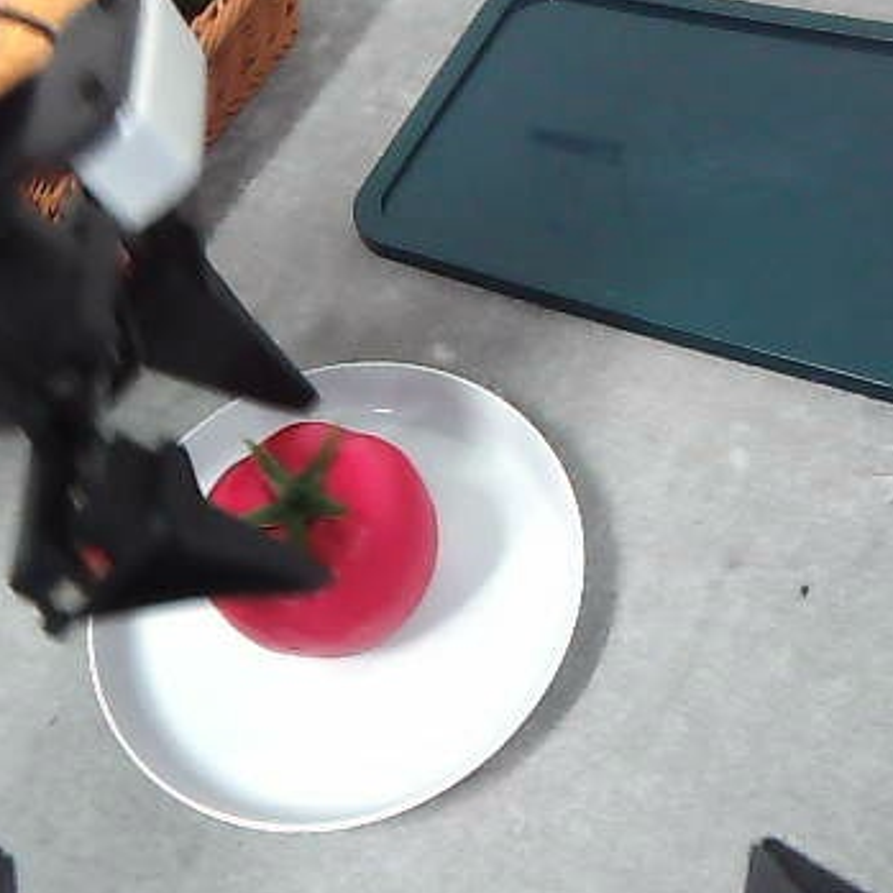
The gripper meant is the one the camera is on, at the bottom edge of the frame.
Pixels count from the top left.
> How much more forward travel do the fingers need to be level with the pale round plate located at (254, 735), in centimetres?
About 26.1 cm.
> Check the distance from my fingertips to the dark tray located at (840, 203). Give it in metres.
About 0.400 m.
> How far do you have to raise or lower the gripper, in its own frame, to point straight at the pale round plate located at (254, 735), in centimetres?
12.0 cm down.
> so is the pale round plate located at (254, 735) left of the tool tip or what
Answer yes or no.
Yes.
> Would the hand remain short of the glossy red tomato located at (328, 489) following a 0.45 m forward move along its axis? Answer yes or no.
No.
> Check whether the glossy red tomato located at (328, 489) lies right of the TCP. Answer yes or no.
No.
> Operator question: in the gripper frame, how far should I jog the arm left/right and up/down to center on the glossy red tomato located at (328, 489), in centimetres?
1.7 cm to the left, then 2.8 cm down.
